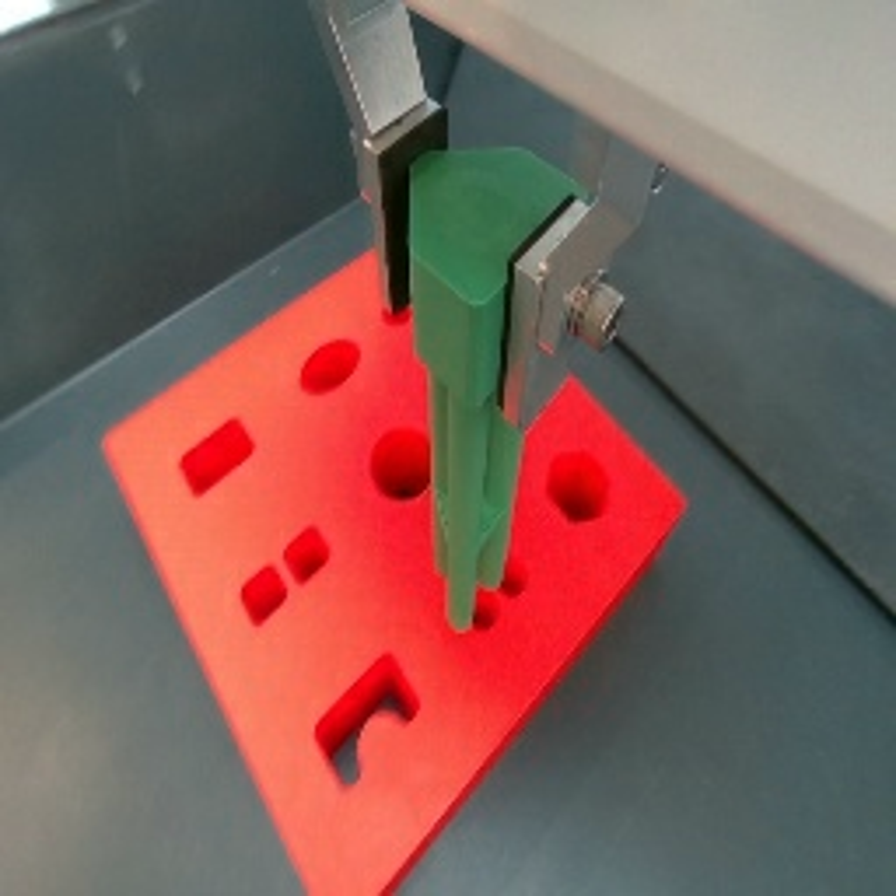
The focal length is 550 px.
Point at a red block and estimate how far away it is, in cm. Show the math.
Position in the image: (278, 491)
Edge pixels: (196, 373), (524, 722)
Apparent size = sqrt((524 - 196)**2 + (722 - 373)**2) = 479 px
Physical size ~ 23.0 cm
Distance = focal length * physical size / apparent size = 550 * 23.0 / 479 = 26.4 cm
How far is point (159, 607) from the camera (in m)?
0.308
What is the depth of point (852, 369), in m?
0.315
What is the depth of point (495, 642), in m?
0.255
